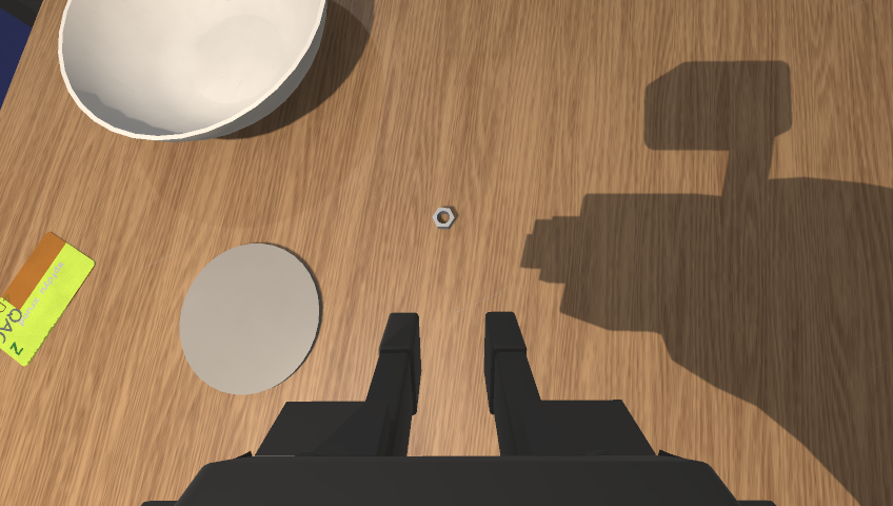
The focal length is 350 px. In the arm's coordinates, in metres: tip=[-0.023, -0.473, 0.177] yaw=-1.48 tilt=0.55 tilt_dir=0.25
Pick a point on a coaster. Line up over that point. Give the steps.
Coaster: at (250, 318)
Going straight down, the gripper lands at: (470, 329)
Offset right in the image ≈ -0.148 m
Offset up in the image ≈ 0.007 m
Image right, in the arm's axes = (cos(yaw), sin(yaw)) = (cos(-1.48), sin(-1.48)) = (0.091, -0.996)
Image up, in the arm's axes = (-sin(yaw), cos(yaw)) = (0.996, 0.091)
Move = offset right · image right + offset up · image up = -0.148 · (0.091, -0.996) + 0.007 · (0.996, 0.091) = (-0.006, 0.148) m
New position = tip + move = (-0.023, -0.473) + (-0.006, 0.148) = (-0.029, -0.325) m
Distance to move = √((-0.006)² + 0.148²) = 0.148 m
Lined up before the move (within 0.02 m)? 0.148 ≥ 0.02, so no
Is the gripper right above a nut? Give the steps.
Nut: at (441, 212)
Going straight down, the gripper lands at: (470, 329)
Offset right in the image ≈ -0.018 m
Offset up in the image ≈ 0.076 m
Image right, in the arm's axes = (cos(yaw), sin(yaw)) = (cos(-1.48), sin(-1.48)) = (0.091, -0.996)
Image up, in the arm's axes = (-sin(yaw), cos(yaw)) = (0.996, 0.091)
Move = offset right · image right + offset up · image up = -0.018 · (0.091, -0.996) + 0.076 · (0.996, 0.091) = (0.074, 0.025) m
New position = tip + move = (-0.023, -0.473) + (0.074, 0.025) = (0.051, -0.448) m
Distance to move = √(0.074² + 0.025²) = 0.078 m
Lined up (within 0.02 m)? 0.078 ≥ 0.02, so no
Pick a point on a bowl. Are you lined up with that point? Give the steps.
Bowl: at (185, 62)
Going straight down, the gripper lands at: (470, 329)
Offset right in the image ≈ -0.224 m
Offset up in the image ≈ 0.209 m
Image right, in the arm's axes = (cos(yaw), sin(yaw)) = (cos(-1.48), sin(-1.48)) = (0.091, -0.996)
Image up, in the arm's axes = (-sin(yaw), cos(yaw)) = (0.996, 0.091)
Move = offset right · image right + offset up · image up = -0.224 · (0.091, -0.996) + 0.209 · (0.996, 0.091) = (0.188, 0.242) m
New position = tip + move = (-0.023, -0.473) + (0.188, 0.242) = (0.165, -0.231) m
Distance to move = √(0.188² + 0.242²) = 0.306 m
Lined up (within 0.02 m)? 0.306 ≥ 0.02, so no
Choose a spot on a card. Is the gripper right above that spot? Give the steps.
Card: at (40, 295)
Going straight down, the gripper lands at: (470, 329)
Offset right in the image ≈ -0.319 m
Offset up in the image ≈ 0.026 m
Image right, in the arm's axes = (cos(yaw), sin(yaw)) = (cos(-1.48), sin(-1.48)) = (0.091, -0.996)
Image up, in the arm's axes = (-sin(yaw), cos(yaw)) = (0.996, 0.091)
Move = offset right · image right + offset up · image up = -0.319 · (0.091, -0.996) + 0.026 · (0.996, 0.091) = (-0.003, 0.320) m
New position = tip + move = (-0.023, -0.473) + (-0.003, 0.320) = (-0.026, -0.153) m
Distance to move = √((-0.003)² + 0.320²) = 0.320 m
Lined up (within 0.02 m)? 0.320 ≥ 0.02, so no
